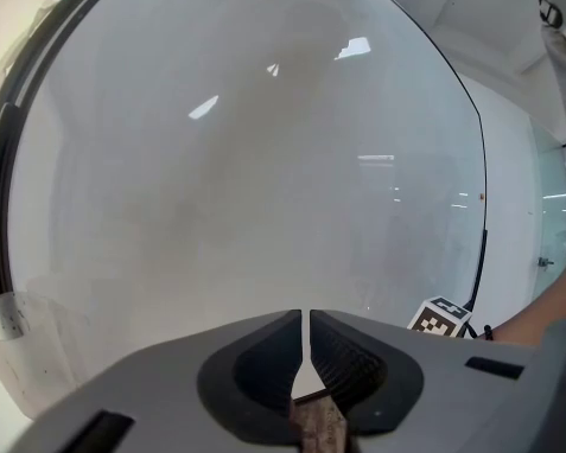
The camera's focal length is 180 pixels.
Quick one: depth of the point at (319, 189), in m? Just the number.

0.181

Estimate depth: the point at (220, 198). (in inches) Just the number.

5.9

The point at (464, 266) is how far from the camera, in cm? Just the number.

39.3

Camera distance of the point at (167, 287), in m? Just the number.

0.140

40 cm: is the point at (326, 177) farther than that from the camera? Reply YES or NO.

NO

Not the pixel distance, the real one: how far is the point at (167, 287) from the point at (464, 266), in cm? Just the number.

72.5

